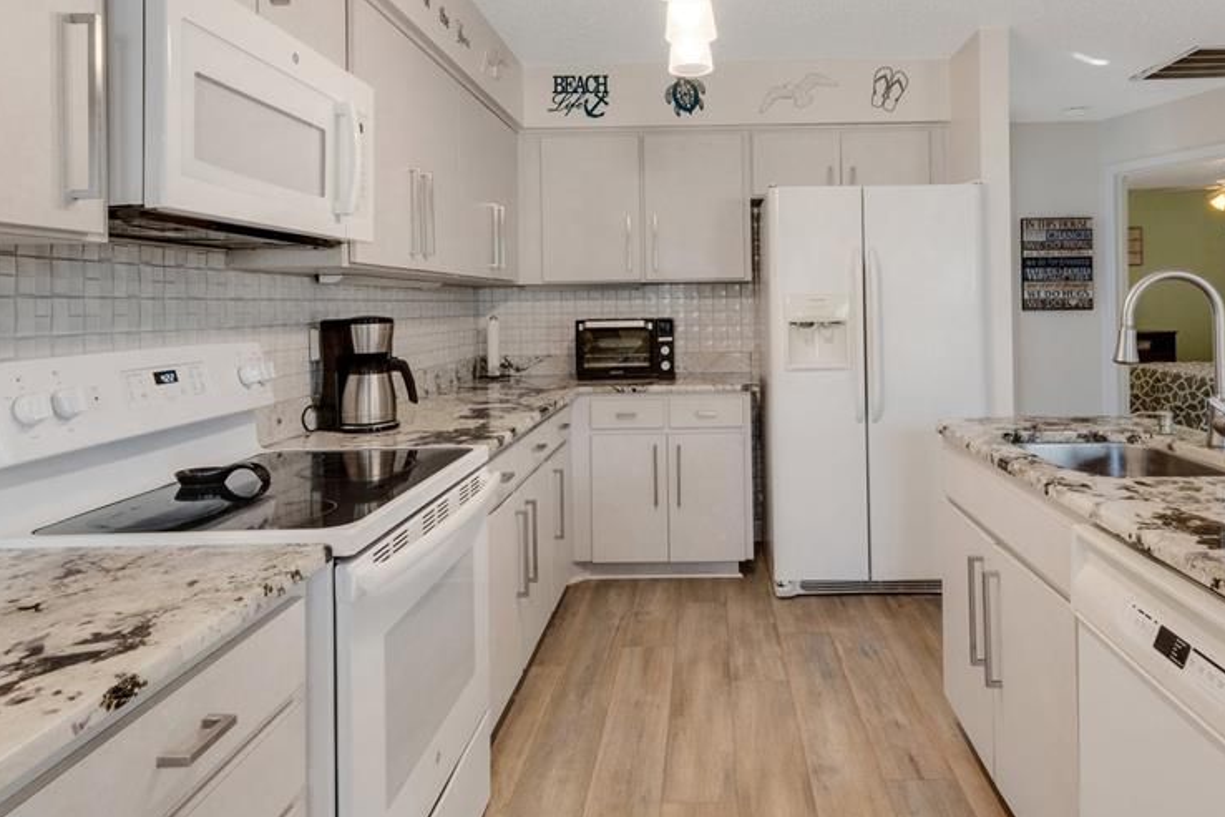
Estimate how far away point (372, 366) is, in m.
2.201
